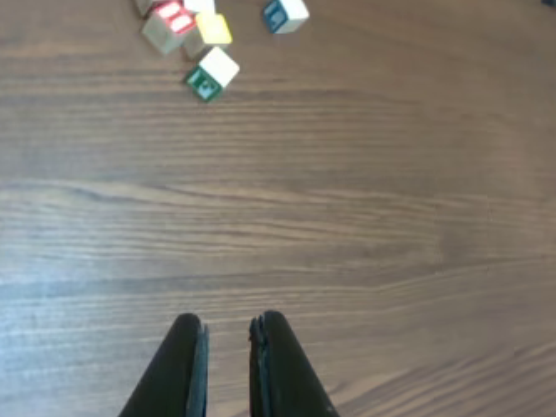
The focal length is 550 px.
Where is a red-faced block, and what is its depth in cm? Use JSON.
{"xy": [169, 24], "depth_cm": 45.8}
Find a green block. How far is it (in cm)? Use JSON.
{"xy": [203, 82], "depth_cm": 46.7}
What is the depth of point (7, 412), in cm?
30.9
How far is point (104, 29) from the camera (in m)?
0.460
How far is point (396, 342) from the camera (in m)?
0.470
